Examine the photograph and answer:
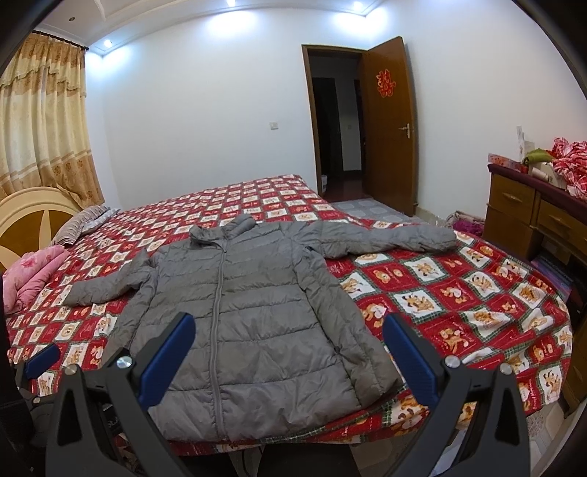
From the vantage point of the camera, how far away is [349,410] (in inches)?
8.09

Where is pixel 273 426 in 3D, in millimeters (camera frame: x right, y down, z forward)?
(-17, 210, 204)

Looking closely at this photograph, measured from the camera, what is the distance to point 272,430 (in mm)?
200

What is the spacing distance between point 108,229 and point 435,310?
167.8 centimetres

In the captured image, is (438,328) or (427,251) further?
(427,251)

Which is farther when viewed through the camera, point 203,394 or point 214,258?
point 214,258

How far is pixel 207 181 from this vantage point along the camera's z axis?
238.5cm

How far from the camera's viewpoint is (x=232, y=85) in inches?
77.38

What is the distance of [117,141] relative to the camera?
1897 millimetres

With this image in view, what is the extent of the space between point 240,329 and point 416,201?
7.987ft

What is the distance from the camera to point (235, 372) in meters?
0.26

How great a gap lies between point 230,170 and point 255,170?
287 millimetres

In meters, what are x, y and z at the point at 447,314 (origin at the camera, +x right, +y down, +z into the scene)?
(0.262, 0.108, 0.290)

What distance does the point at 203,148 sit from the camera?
2220 mm

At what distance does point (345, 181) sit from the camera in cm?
399.5

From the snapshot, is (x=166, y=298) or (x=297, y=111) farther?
(x=297, y=111)

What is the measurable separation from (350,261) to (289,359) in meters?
0.28

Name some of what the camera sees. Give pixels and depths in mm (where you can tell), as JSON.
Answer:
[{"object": "bed", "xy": [477, 294], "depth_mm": 307}, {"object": "wooden dresser", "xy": [532, 213]}, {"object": "grey quilted puffer jacket", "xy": [250, 312], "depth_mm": 363}, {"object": "open door", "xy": [389, 121], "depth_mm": 2073}]
